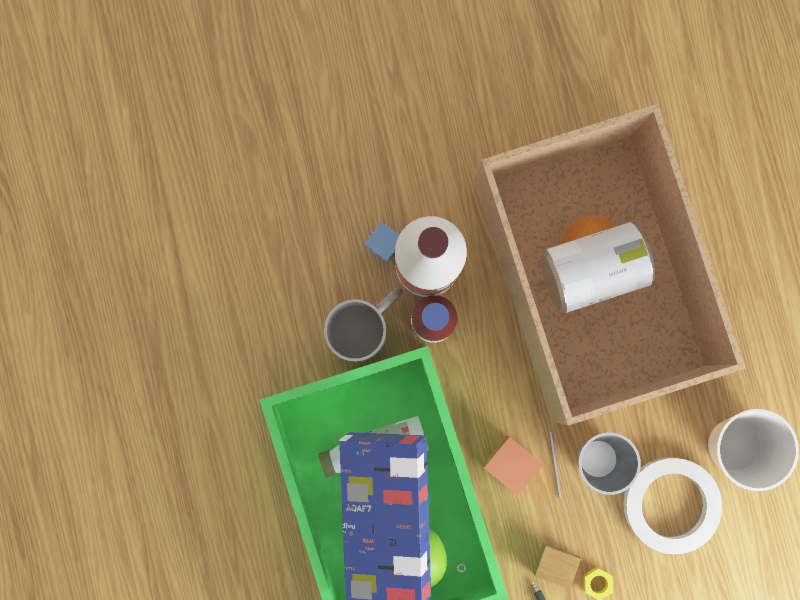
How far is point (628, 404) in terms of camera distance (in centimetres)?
158.7

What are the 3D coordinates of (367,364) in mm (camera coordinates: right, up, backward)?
(-38, -76, -1759)

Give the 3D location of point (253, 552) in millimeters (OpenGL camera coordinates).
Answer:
(-172, -297, -1747)

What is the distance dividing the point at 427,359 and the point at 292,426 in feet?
0.624

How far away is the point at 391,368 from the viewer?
1756 mm

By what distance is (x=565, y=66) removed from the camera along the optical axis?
177.8cm

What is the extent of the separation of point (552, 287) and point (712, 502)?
32.5cm

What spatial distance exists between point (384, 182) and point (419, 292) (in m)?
0.157

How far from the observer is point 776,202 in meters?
1.769

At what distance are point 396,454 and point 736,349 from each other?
0.382 m

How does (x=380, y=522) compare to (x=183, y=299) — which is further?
(x=183, y=299)

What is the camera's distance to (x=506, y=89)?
5.828ft

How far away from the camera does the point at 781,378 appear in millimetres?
1758

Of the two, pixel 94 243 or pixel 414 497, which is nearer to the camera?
pixel 414 497

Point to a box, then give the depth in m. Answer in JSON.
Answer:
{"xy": [385, 516], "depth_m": 1.629}

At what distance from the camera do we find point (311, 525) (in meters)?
1.708

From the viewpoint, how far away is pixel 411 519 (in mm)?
1621
